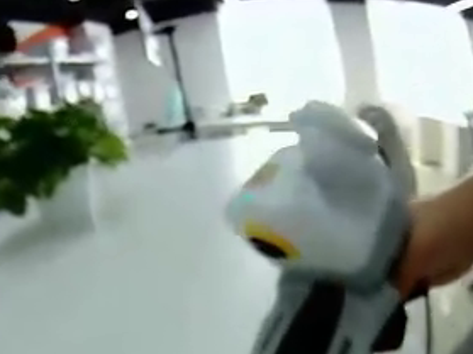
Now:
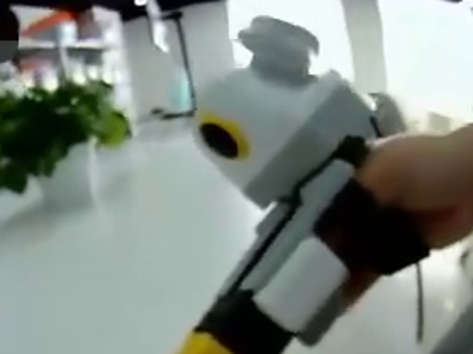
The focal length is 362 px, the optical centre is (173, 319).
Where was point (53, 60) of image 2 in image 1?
[46, 75]
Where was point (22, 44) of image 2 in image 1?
[16, 60]
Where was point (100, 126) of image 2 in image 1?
[99, 147]
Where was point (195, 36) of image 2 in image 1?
[187, 49]
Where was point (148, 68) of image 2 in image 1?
[139, 81]
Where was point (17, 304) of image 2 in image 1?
[29, 329]
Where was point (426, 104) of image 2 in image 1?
[417, 110]
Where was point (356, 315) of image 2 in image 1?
hidden
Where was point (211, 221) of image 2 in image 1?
[216, 241]
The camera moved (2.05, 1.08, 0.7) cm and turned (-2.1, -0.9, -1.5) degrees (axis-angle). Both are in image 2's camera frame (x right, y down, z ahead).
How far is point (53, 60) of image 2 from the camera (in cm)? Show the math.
Match in image 1: (46, 75)
Lens distortion: too large to triangulate
Estimated depth ≈ 275.6 cm
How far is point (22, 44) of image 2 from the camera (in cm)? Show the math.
Match in image 1: (16, 60)
Lens distortion: too large to triangulate
Estimated depth ≈ 221.3 cm
